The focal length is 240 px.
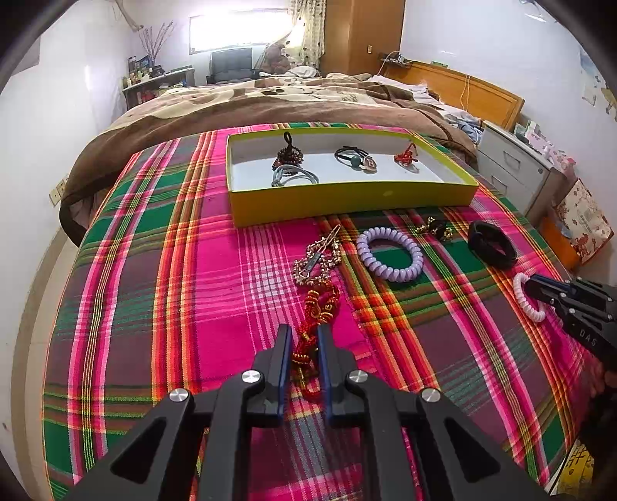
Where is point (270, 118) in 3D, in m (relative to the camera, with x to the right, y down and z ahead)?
(-0.110, -0.466, 0.618)

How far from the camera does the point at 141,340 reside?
0.116 m

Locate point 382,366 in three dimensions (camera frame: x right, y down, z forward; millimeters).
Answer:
(43, 54, 119)

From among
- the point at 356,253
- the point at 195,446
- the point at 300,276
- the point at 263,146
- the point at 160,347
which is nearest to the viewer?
the point at 195,446

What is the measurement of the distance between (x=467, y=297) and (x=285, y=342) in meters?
0.145

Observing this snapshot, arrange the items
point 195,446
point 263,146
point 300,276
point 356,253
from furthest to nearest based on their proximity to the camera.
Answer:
1. point 263,146
2. point 356,253
3. point 300,276
4. point 195,446

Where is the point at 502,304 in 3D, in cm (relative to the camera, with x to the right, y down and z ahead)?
(16.8, 3.0, 14.9)

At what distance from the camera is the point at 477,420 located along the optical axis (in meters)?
0.093

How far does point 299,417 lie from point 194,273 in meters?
0.116

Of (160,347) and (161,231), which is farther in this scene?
(161,231)

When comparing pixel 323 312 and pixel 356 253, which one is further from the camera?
pixel 356 253

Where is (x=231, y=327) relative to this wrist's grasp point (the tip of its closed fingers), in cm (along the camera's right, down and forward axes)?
(-4.3, -0.1, -0.1)

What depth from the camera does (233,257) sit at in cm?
16.4

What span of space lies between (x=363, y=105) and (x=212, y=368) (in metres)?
1.062

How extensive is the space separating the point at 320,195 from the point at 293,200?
0.073ft

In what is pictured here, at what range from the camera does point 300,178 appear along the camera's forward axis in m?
0.236

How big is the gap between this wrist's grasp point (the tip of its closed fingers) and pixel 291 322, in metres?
0.010

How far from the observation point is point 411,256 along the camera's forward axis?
6.90 inches

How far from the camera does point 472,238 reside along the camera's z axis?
0.185 metres

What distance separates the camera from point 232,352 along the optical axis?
120 mm

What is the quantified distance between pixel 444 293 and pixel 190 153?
0.357m

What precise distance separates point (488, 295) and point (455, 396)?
3.85 inches

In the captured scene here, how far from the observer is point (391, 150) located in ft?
1.029

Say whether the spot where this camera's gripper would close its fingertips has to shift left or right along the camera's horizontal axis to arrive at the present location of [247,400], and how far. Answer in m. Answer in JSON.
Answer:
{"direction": "left", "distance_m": 0.018}

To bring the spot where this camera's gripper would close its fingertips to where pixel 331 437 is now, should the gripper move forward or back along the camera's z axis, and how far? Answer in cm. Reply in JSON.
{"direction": "back", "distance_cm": 3.6}

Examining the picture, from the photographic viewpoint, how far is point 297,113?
655 mm
